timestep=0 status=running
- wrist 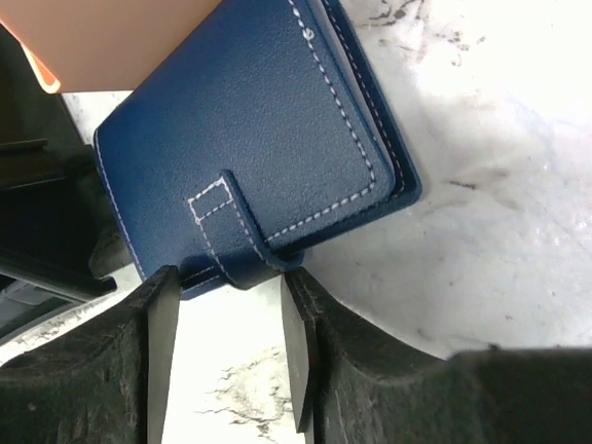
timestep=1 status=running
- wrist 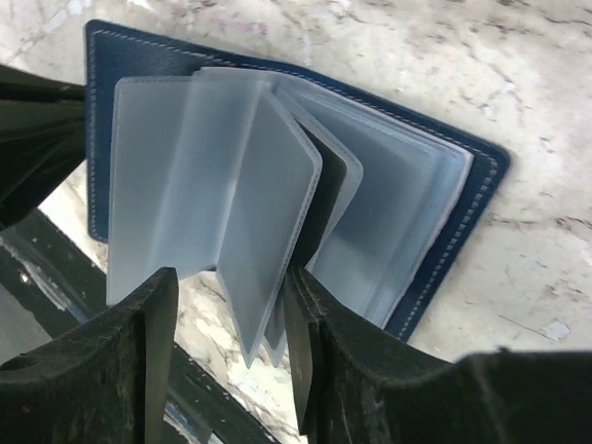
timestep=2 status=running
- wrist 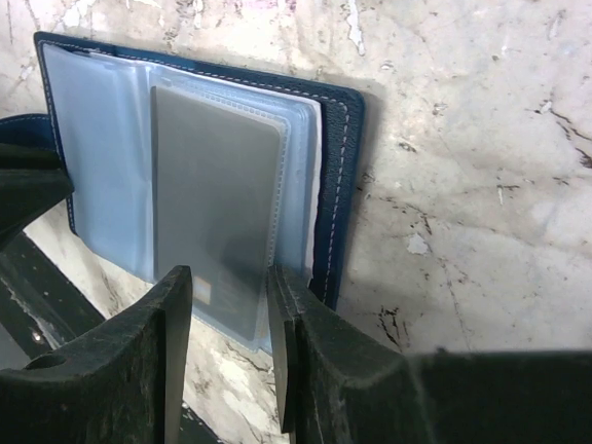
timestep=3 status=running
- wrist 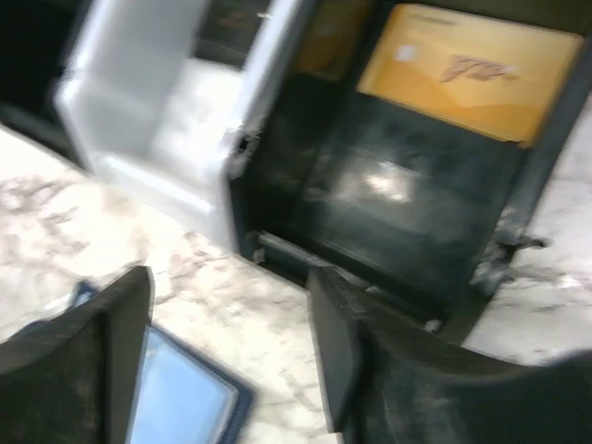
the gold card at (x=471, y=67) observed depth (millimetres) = 239
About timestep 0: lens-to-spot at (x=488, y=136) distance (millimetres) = 116
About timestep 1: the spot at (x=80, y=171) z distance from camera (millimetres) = 260
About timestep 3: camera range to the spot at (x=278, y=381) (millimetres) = 264
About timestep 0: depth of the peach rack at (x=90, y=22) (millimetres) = 103
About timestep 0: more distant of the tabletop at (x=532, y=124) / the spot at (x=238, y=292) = spot at (x=238, y=292)
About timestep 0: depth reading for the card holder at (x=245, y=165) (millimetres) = 125
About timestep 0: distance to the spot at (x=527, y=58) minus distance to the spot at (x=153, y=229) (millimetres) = -40
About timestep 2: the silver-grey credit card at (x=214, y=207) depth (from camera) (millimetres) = 154
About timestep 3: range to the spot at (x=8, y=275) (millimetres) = 350
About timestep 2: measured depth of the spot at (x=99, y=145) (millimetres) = 179
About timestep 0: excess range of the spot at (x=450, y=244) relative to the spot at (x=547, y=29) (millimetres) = 22
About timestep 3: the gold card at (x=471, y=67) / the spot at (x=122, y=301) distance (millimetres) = 212
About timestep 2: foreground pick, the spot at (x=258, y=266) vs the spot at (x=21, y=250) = spot at (x=258, y=266)
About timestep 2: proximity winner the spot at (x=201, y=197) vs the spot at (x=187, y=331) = spot at (x=187, y=331)
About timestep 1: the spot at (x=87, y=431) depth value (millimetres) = 62
